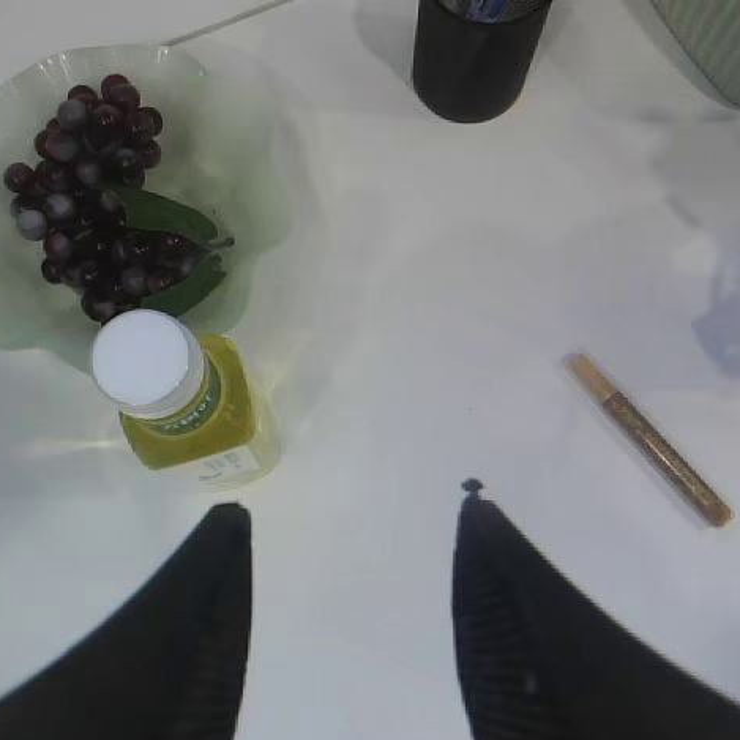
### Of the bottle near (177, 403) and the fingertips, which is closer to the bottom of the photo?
The fingertips

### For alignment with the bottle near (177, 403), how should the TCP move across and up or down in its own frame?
Left by 6.6 cm, down by 5.4 cm

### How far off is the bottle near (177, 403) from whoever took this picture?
Approx. 30.2 cm

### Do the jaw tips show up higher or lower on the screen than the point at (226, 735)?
Higher

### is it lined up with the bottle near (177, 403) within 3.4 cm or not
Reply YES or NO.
NO

